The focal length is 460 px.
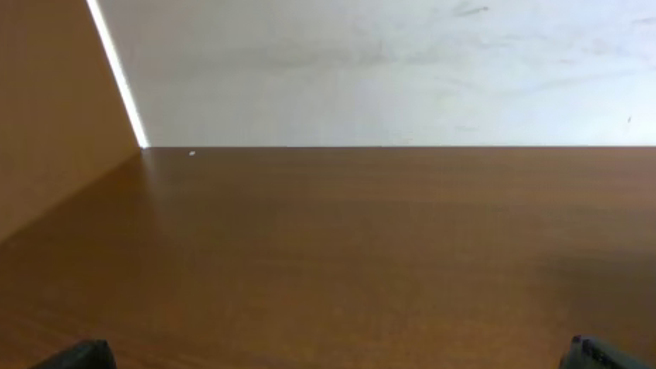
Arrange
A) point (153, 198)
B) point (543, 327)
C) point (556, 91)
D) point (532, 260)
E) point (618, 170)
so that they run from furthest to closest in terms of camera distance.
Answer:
point (153, 198)
point (556, 91)
point (618, 170)
point (532, 260)
point (543, 327)

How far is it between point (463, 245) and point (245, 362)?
0.708ft

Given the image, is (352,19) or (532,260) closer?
(532,260)

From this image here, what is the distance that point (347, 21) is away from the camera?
1.921 ft

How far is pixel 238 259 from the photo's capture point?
1.456ft

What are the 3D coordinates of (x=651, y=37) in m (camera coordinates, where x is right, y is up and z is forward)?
(0.355, 0.162, 0.492)

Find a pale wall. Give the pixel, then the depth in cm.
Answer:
(458,41), 55.5 cm

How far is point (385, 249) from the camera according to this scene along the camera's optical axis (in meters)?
0.42

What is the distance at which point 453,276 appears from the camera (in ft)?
1.24

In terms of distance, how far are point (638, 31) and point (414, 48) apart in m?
0.25

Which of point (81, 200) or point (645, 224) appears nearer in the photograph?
point (645, 224)

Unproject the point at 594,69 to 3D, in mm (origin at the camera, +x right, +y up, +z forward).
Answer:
(310, 133, 523)

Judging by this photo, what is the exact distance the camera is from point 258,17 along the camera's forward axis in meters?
0.62

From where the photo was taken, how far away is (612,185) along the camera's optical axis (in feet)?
1.55

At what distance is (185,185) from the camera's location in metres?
0.62

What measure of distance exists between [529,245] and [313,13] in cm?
38.9

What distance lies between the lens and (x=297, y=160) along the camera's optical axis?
0.64 meters

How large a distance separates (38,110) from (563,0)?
2.127ft
